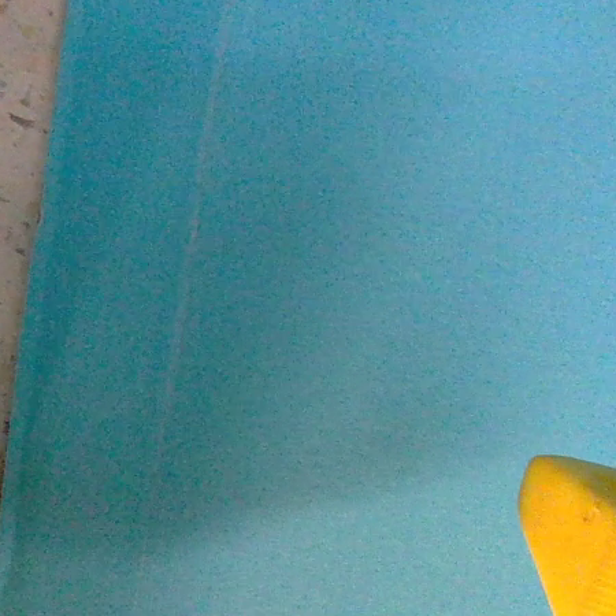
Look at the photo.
Along the gripper's pointing direction, the blue card near (356, 233) lies ahead of the fingertips by thirty-one millimetres.
From the hand's current position, the blue card near (356, 233) is to the right.
The gripper, to aim squarely at the blue card near (356, 233), must move in the image up.
